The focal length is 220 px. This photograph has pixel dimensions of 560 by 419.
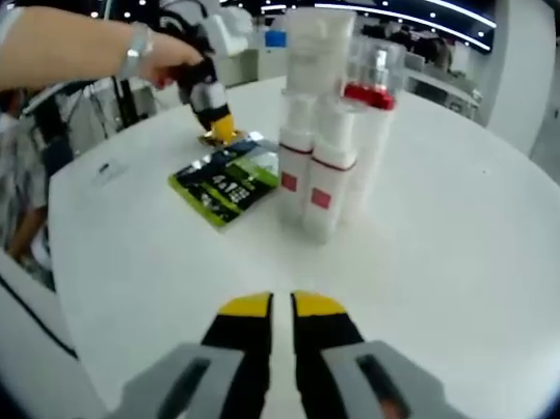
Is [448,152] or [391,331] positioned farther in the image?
[448,152]

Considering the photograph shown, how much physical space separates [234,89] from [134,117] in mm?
390

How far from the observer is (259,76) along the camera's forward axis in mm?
2502

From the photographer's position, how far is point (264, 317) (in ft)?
0.285

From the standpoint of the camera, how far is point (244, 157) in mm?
290

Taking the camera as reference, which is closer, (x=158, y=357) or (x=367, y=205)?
(x=158, y=357)

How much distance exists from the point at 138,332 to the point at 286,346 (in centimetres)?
11.5

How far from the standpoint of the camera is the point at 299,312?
0.088 metres

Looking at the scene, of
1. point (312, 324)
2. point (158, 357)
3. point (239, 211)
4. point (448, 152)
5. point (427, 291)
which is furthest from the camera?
point (448, 152)

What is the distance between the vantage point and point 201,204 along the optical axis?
8.85 inches

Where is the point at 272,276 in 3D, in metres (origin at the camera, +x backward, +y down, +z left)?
(-0.173, 0.055, 0.006)

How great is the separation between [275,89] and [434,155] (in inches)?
18.58

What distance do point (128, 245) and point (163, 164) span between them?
0.147 m

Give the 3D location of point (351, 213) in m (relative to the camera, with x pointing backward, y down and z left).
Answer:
(-0.195, 0.004, -0.066)

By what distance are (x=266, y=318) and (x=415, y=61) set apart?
3.281 metres

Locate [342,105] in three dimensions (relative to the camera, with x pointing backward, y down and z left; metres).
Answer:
(-0.122, -0.065, -0.039)

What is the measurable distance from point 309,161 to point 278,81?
66.2 centimetres

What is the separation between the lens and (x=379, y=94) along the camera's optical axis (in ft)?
0.396

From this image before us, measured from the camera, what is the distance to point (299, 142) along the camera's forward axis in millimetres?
145

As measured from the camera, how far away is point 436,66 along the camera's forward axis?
1.965 m

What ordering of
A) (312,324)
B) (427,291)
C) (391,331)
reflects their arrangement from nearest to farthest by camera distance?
(312,324)
(391,331)
(427,291)

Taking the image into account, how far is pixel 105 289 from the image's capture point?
0.145 meters

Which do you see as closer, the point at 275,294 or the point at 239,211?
the point at 275,294
